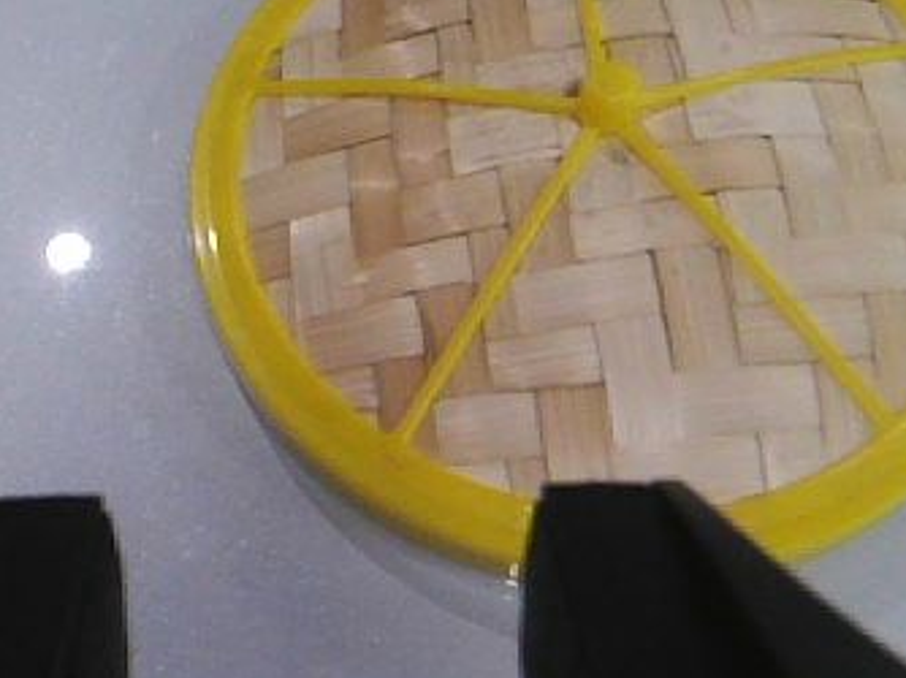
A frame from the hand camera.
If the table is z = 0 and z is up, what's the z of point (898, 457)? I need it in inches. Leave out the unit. 0.8
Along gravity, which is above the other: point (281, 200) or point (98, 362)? point (281, 200)
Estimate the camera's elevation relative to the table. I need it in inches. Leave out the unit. 12.6
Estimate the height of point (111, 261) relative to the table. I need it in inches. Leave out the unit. 0.0
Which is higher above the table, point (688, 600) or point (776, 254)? point (688, 600)
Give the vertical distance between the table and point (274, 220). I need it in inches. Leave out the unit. 0.9
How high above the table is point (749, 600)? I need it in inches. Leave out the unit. 9.0
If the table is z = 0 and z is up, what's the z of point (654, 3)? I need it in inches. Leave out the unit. 1.4
